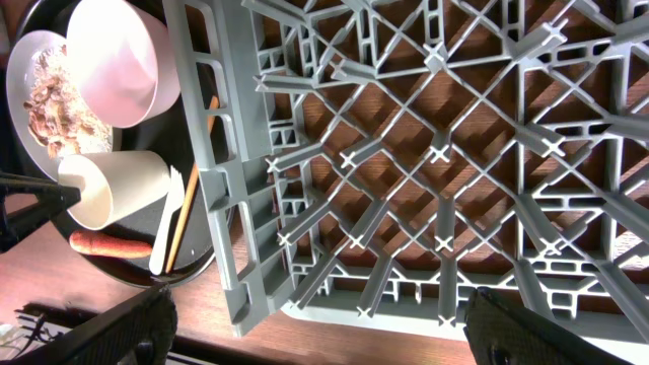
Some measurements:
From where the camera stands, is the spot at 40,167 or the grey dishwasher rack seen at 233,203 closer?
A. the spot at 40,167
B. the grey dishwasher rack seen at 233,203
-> B.
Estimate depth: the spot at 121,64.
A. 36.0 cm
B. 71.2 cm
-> A.
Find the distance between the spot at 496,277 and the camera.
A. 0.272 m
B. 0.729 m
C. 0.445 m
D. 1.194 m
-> A.
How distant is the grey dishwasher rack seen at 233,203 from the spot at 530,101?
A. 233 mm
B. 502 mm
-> A.
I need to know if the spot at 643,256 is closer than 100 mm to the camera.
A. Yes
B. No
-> B.
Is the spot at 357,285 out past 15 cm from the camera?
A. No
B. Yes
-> B.
